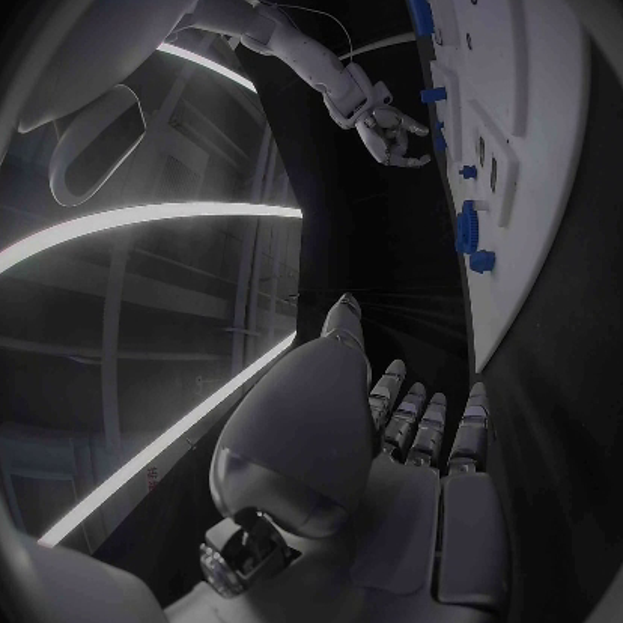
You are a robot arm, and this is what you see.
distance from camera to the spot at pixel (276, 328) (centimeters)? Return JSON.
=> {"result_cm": 277.0}
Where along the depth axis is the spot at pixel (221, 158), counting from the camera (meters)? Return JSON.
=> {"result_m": 2.537}
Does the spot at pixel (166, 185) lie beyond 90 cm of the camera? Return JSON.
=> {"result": true}
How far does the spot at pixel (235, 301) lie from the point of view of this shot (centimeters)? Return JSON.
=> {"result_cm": 238.8}
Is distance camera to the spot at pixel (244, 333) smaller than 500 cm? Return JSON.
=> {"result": true}
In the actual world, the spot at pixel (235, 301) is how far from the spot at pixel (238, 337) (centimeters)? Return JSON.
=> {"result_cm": 35.9}
